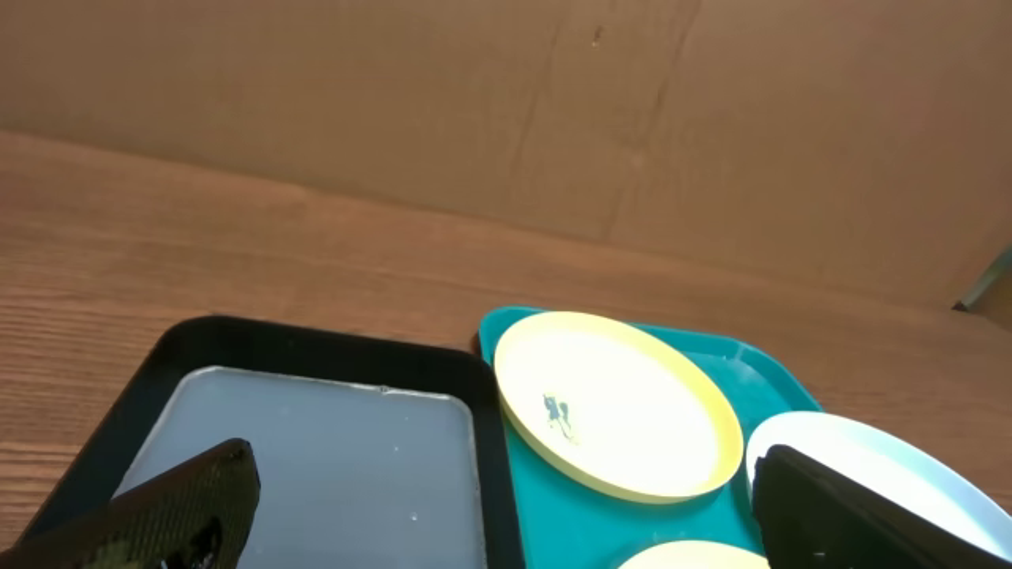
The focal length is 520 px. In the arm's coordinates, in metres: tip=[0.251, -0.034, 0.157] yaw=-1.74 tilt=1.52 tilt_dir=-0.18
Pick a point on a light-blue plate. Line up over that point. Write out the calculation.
Light-blue plate: pixel (886, 473)
Going straight down, the gripper lands: below the picture
Offset right in the picture: about 0.338 m
Offset up in the picture: about 0.198 m
Picture right, in the arm's axes = (cos(yaw), sin(yaw)) = (cos(-1.74), sin(-1.74)) = (-0.168, -0.986)
Picture up, in the arm's axes = (-sin(yaw), cos(yaw)) = (0.986, -0.168)
Move = offset right * picture right + offset up * picture up = 0.338 * (-0.168, -0.986) + 0.198 * (0.986, -0.168) = (0.138, -0.367) m
Target = tip + move = (0.251, -0.034) + (0.138, -0.367) = (0.389, -0.401) m
Length of the move = sqrt(0.138^2 + (-0.367)^2) = 0.392 m
Lined up to begin with (within 0.02 m)? 0.392 >= 0.02, so no
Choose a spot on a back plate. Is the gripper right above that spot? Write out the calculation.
Back plate: pixel (615, 405)
Going straight down, the gripper lands: below the picture
Offset right in the picture: about 0.132 m
Offset up in the picture: about 0.226 m
Picture right, in the arm's axes = (cos(yaw), sin(yaw)) = (cos(-1.74), sin(-1.74)) = (-0.168, -0.986)
Picture up, in the arm's axes = (-sin(yaw), cos(yaw)) = (0.986, -0.168)
Move = offset right * picture right + offset up * picture up = 0.132 * (-0.168, -0.986) + 0.226 * (0.986, -0.168) = (0.201, -0.168) m
Target = tip + move = (0.251, -0.034) + (0.201, -0.168) = (0.452, -0.202) m
Length of the move = sqrt(0.201^2 + (-0.168)^2) = 0.262 m
Lined up (within 0.02 m)? 0.262 >= 0.02, so no
